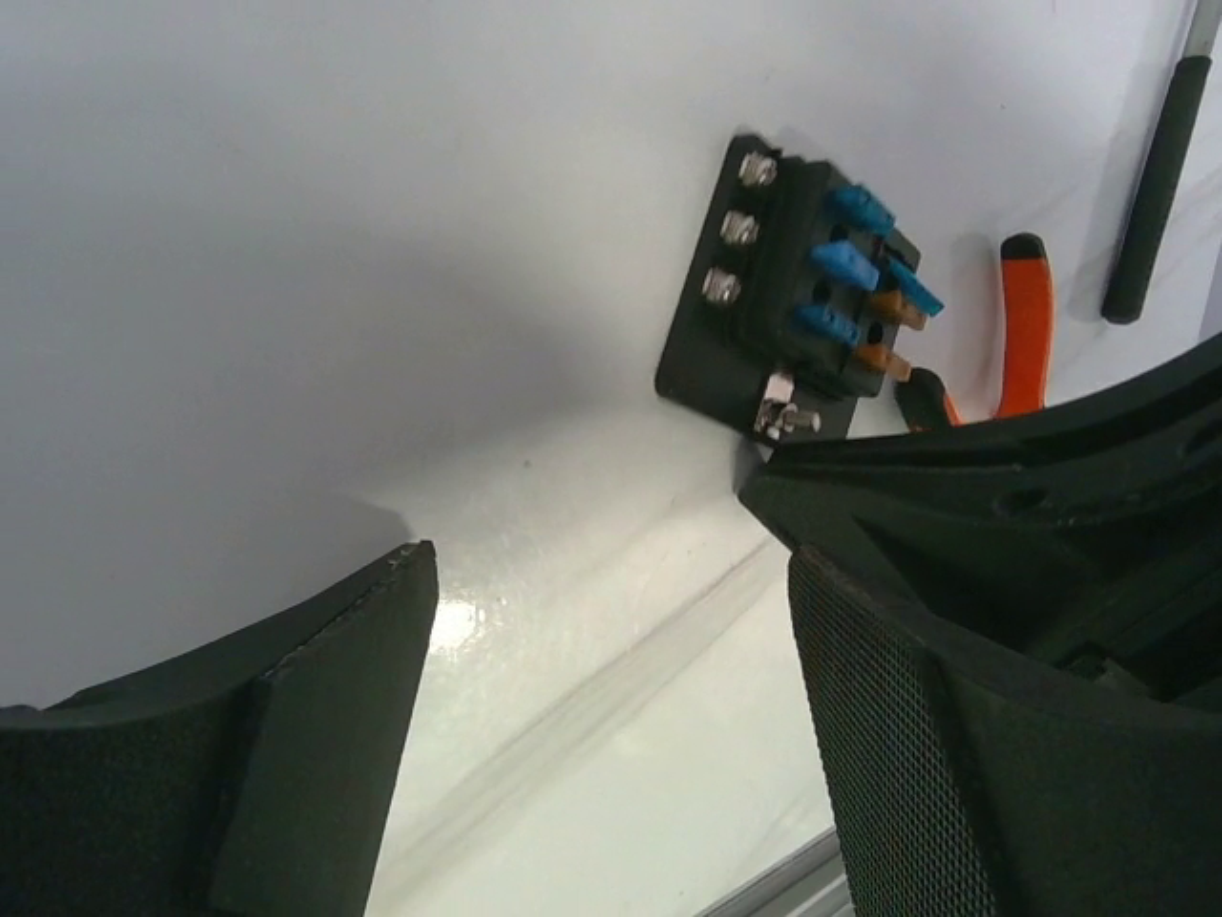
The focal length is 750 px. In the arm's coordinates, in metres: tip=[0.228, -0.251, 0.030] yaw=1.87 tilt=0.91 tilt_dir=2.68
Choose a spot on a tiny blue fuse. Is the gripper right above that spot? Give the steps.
Tiny blue fuse: at (919, 295)
Where the gripper would land: (511, 520)
Error right in the image ≈ 0.125 m
Error up in the image ≈ 0.046 m
Image right, in the arm's axes = (cos(yaw), sin(yaw)) = (cos(1.87), sin(1.87)) = (-0.295, 0.956)
Image up, in the arm's axes = (-sin(yaw), cos(yaw)) = (-0.956, -0.295)
Move = error right × image right + error up × image up = 0.125 × (-0.295, 0.956) + 0.046 × (-0.956, -0.295) = (-0.081, 0.106) m
Target = tip + move = (0.228, -0.251) + (-0.081, 0.106) = (0.147, -0.145) m
Distance to move = √((-0.081)² + 0.106²) = 0.133 m
Lined up (within 0.02 m)? 0.133 ≥ 0.02, so no
